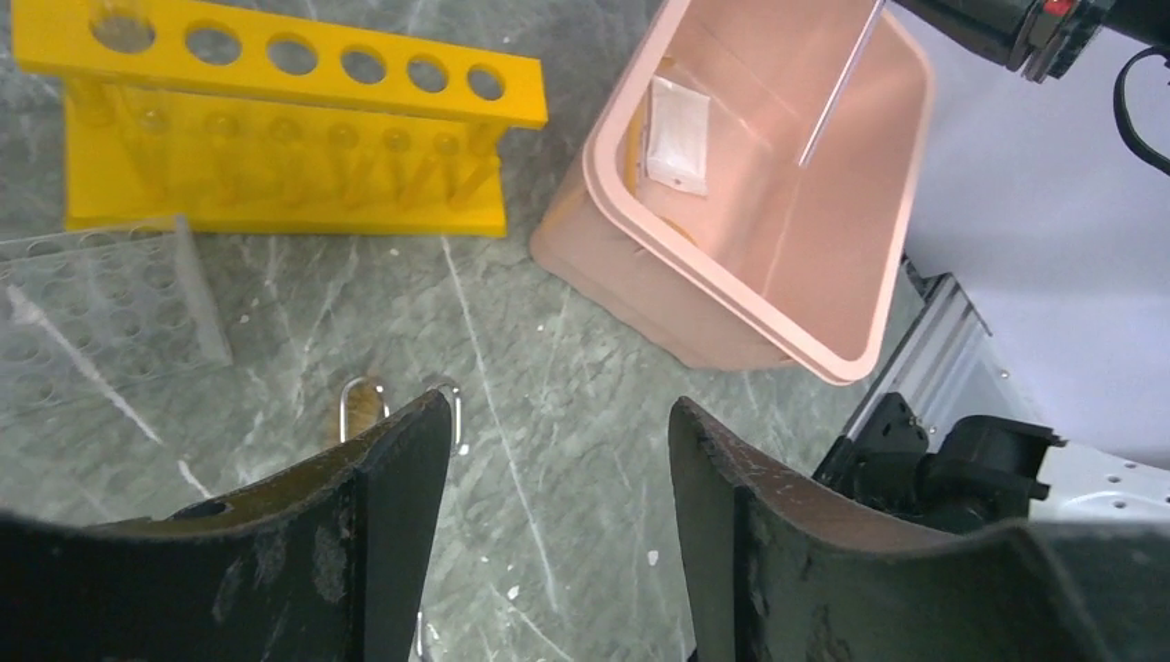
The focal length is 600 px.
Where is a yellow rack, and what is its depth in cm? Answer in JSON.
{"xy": [265, 123], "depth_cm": 33.7}
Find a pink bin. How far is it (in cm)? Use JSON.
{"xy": [789, 261], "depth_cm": 45.5}
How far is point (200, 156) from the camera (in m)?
0.318
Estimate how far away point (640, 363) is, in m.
0.448
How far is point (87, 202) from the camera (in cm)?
29.1
